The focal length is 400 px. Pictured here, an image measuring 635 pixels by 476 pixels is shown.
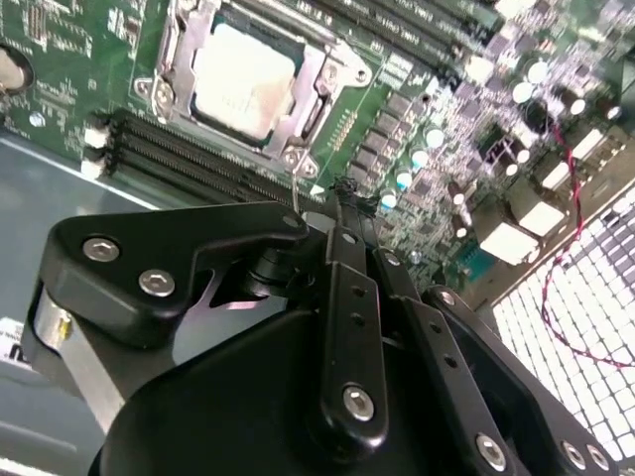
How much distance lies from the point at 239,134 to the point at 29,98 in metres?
0.118

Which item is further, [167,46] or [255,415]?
[167,46]

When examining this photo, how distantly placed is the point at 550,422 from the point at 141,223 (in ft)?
0.314

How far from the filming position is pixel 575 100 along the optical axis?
6.65 inches

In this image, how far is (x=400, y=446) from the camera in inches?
2.61

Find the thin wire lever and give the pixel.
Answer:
[296, 182]

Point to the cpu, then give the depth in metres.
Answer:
(243,80), 0.182 metres

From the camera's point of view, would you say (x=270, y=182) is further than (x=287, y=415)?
Yes

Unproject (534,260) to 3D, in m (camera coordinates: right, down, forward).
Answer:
(0.107, 0.012, 0.192)

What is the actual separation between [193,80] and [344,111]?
2.88 inches

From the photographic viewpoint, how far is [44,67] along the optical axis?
19.8cm

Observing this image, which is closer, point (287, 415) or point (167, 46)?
point (287, 415)

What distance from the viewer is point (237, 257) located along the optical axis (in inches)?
3.92

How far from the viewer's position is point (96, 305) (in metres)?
0.067

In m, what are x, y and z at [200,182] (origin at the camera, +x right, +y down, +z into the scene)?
(-0.066, -0.030, 0.225)

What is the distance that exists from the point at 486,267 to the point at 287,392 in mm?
186

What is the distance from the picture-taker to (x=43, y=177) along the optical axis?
213 mm

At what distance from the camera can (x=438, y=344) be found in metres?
0.086

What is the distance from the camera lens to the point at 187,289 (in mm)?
73
